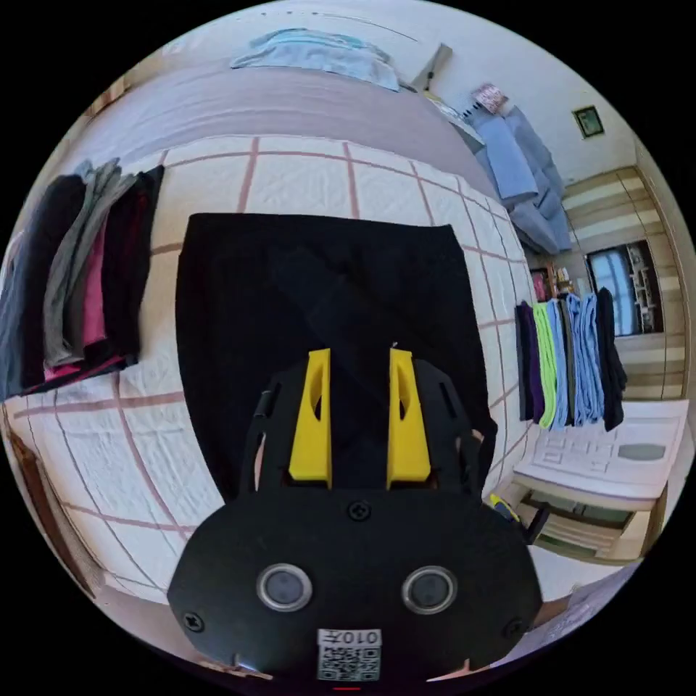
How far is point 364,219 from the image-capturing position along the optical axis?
0.271 meters

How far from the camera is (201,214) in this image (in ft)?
0.567

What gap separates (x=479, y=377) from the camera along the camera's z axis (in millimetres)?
349

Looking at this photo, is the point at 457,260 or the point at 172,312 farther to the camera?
the point at 457,260

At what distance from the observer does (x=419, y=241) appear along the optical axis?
11.74 inches

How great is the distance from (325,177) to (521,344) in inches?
23.67

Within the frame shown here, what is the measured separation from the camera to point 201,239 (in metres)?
0.176

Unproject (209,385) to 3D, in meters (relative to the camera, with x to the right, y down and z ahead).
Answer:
(-0.149, 0.033, 0.183)

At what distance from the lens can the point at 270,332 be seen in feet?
0.691

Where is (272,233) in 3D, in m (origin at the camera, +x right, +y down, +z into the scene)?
(-0.096, -0.149, 0.212)

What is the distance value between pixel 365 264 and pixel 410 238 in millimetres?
108

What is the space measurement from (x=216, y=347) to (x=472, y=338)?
0.403m

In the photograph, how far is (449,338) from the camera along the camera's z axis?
31.4 cm

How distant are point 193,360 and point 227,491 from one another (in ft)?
0.506

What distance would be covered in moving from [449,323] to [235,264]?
327 millimetres

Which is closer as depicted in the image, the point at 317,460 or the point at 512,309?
the point at 317,460

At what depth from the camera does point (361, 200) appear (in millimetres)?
271

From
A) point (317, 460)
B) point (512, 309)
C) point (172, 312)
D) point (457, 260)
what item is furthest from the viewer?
point (512, 309)

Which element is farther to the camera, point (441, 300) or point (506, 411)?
point (506, 411)

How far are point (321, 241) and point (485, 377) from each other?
38.9 cm

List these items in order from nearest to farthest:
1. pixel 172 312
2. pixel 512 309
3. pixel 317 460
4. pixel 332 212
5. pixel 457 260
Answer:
pixel 317 460 < pixel 172 312 < pixel 332 212 < pixel 457 260 < pixel 512 309

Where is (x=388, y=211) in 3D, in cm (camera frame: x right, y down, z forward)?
(6.5, -24.2, 29.0)

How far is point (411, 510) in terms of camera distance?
0.149 ft
